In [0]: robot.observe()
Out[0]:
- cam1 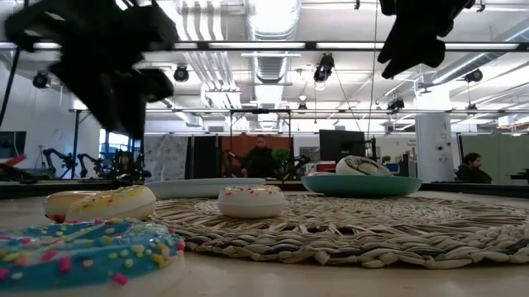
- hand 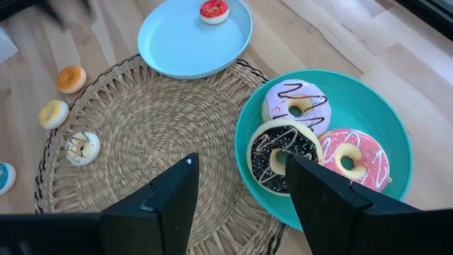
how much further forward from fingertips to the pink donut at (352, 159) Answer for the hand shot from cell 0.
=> approximately 5.4 inches
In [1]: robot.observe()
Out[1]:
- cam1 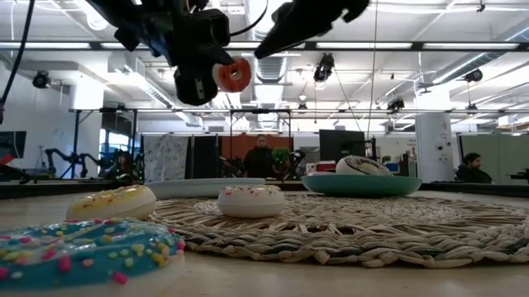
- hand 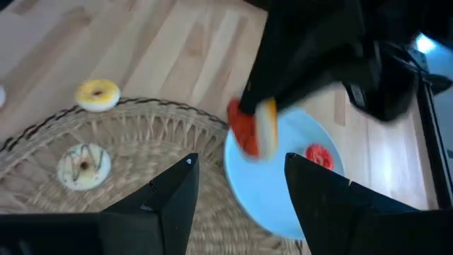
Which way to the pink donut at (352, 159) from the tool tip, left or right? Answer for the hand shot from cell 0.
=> right
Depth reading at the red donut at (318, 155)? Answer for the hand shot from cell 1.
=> approximately 13.1 inches
